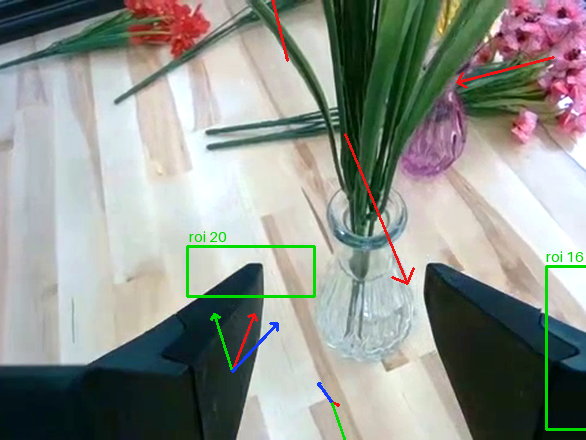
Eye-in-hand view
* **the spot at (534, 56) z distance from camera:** 336 mm
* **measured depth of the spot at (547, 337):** 63 mm
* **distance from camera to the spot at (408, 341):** 279 mm
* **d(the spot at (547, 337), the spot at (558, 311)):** 262 mm
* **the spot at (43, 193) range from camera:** 405 mm
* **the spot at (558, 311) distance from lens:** 273 mm
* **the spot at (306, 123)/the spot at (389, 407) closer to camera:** the spot at (389, 407)
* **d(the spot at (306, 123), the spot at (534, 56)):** 216 mm
